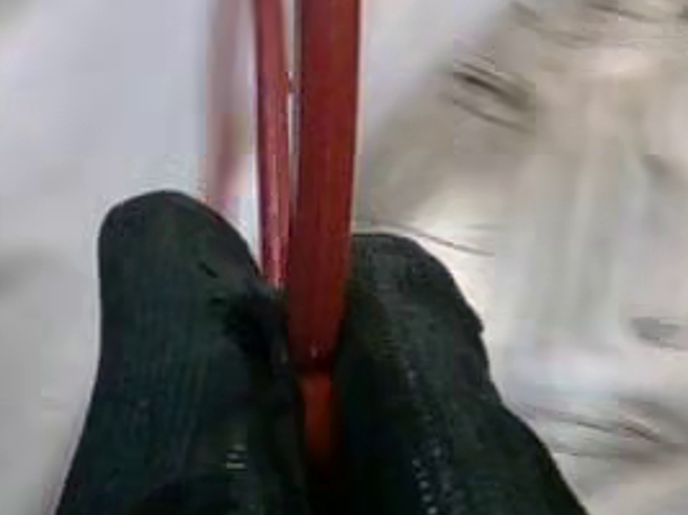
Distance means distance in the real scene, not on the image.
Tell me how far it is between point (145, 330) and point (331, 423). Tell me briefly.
roughly 1.6 centimetres
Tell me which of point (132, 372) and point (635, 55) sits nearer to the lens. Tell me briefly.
Point (132, 372) sits closer.
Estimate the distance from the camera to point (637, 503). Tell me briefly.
Its depth is about 25.7 centimetres.
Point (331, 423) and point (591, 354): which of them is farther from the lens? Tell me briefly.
Looks like point (591, 354).
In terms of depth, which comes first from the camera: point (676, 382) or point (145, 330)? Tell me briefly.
Point (145, 330) is in front.
